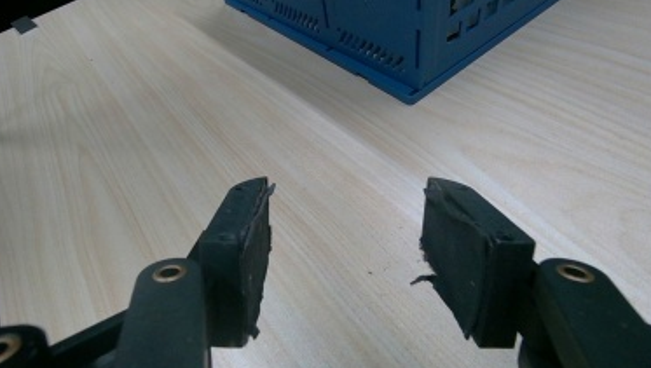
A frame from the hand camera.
Of the spot at pixel [548, 293] and the spot at pixel [637, 279], the one in front from the camera's view is the spot at pixel [548, 293].
From the lens, the spot at pixel [84, 16] is about 420 mm away.
Looking through the camera, the spot at pixel [365, 340] is about 153 mm away.
In camera coordinates, the spot at pixel [374, 67] has a depth of 254 mm.
Measured from the camera, the spot at pixel [452, 264] is 85 mm away.
Looking through the camera, the spot at pixel [363, 102] is about 246 mm away.
The direct distance between the spot at pixel [84, 16] and the spot at pixel [365, 340] works out to 471 mm.
